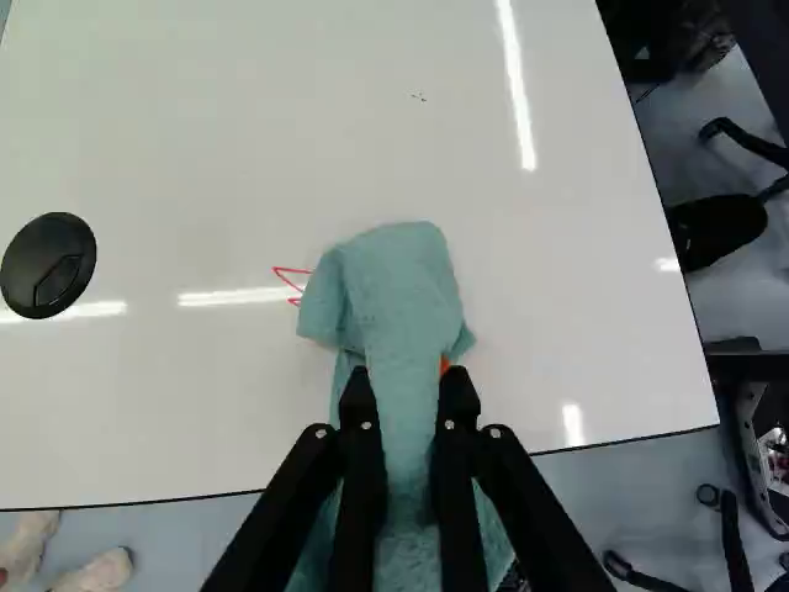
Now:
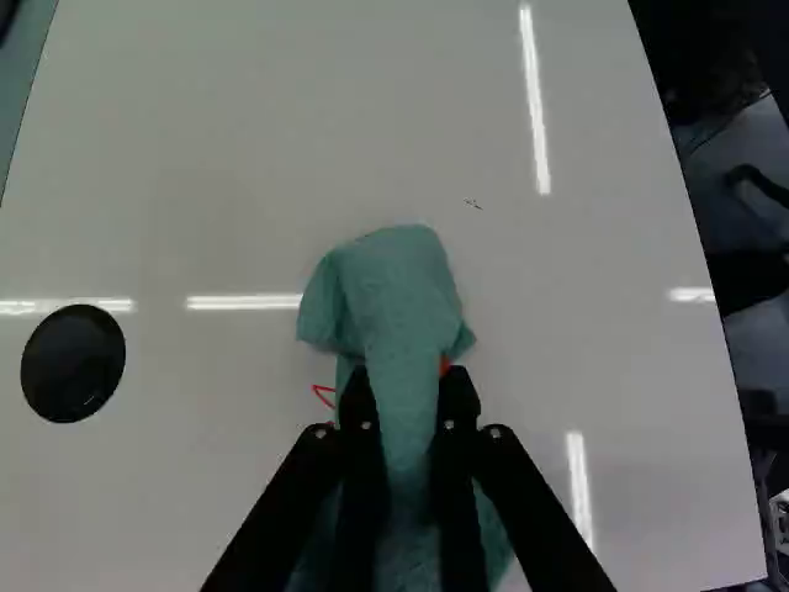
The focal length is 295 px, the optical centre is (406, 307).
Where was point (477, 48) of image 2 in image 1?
out of view
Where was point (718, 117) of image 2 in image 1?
[691, 74]
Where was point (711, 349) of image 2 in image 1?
[650, 219]
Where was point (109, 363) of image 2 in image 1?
[82, 259]
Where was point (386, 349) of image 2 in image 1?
moved
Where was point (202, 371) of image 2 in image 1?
[168, 260]
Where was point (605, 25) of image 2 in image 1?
out of view
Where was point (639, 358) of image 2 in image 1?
[579, 229]
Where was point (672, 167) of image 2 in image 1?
[607, 62]
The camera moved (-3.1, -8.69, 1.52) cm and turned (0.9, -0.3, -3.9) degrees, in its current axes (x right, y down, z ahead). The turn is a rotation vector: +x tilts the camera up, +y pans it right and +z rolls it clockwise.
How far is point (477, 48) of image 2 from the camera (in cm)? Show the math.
In image 1: out of view, so can't triangulate
Depth ≈ 26.5 cm
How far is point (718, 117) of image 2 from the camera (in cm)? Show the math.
In image 1: (691, 74)
Lens distortion: too large to triangulate
Depth ≈ 115.9 cm
